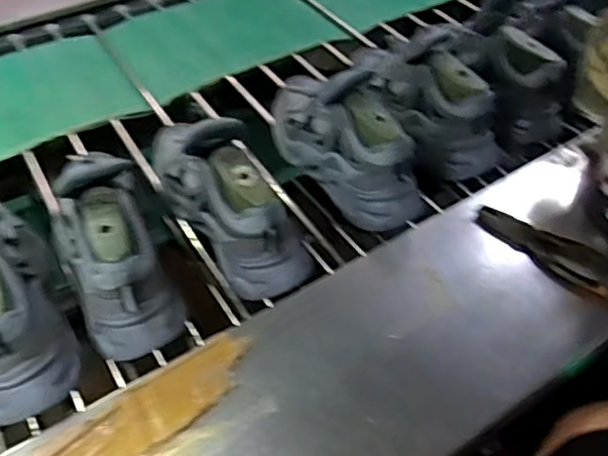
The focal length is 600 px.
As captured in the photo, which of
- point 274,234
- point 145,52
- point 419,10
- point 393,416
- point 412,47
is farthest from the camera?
point 419,10

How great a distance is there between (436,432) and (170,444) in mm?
255

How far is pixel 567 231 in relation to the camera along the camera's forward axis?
79.1cm

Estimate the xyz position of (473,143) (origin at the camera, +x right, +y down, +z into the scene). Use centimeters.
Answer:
(23.5, -11.7, 82.3)

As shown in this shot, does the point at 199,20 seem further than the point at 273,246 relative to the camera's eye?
Yes

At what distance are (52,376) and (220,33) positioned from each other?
74.8 cm

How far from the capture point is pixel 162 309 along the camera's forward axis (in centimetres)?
66.4

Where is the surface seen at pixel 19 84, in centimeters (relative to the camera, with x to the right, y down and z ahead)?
(-48.6, -24.6, 101.7)

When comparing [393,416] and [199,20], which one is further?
[199,20]

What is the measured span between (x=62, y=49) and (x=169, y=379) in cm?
73.6

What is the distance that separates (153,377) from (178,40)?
2.357 feet

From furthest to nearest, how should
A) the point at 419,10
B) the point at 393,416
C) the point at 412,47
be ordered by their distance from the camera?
1. the point at 419,10
2. the point at 412,47
3. the point at 393,416

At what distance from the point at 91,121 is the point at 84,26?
332mm

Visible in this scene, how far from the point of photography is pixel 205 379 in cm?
61.8

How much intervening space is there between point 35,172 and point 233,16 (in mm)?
526

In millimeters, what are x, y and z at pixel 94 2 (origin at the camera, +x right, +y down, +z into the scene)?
(-424, -456, 1191)

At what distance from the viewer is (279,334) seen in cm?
65.5

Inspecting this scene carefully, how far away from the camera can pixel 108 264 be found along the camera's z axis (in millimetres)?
600

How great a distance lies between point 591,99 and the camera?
32.60 inches

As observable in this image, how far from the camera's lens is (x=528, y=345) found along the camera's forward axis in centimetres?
68.2

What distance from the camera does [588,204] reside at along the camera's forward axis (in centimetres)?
76.3

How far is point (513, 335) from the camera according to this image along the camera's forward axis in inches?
26.96
